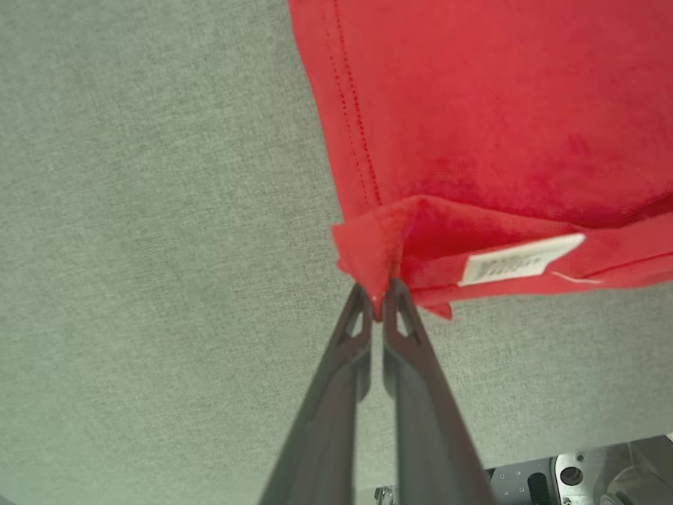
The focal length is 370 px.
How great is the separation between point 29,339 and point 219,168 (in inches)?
5.57

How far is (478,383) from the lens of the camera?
0.16 m

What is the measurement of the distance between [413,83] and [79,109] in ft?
0.44

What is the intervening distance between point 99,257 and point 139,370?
0.192 feet

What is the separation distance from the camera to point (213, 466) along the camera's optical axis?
0.20m

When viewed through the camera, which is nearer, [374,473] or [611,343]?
[611,343]

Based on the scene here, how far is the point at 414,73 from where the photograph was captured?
125mm

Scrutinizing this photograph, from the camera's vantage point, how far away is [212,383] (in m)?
0.18

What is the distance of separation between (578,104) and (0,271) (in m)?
0.26

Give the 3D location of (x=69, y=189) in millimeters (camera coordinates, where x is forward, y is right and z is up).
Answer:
(166, -115, 27)

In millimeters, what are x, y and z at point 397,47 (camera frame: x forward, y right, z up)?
(124, 21, 71)

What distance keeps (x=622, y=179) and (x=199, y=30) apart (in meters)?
0.17

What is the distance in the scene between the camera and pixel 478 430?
16.9 cm

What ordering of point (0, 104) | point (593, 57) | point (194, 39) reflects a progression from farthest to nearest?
point (0, 104) → point (194, 39) → point (593, 57)

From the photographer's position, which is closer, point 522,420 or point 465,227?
point 465,227

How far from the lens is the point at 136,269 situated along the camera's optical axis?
17.1 centimetres

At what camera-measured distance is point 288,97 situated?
0.14 m

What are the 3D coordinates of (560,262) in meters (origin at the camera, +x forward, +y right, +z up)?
(0.129, 0.083, -0.004)

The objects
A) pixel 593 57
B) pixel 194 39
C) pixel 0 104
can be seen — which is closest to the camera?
pixel 593 57

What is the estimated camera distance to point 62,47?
0.500ft

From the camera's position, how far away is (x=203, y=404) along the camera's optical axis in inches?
7.44

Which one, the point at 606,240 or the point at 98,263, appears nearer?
the point at 606,240

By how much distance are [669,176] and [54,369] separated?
11.47 inches
